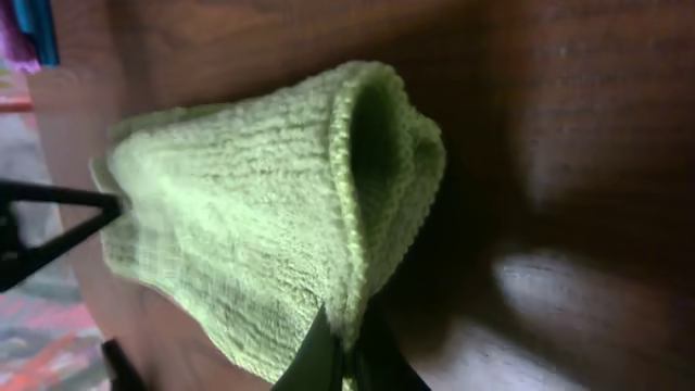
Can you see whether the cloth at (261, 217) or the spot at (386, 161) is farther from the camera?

The cloth at (261, 217) is deeper.

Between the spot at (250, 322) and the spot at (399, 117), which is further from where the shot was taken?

Farther: the spot at (250, 322)

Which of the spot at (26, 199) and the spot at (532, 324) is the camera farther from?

I think the spot at (26, 199).

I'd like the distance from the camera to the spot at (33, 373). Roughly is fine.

About 104 cm.

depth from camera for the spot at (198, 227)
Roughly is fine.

The depth is 18 cm.

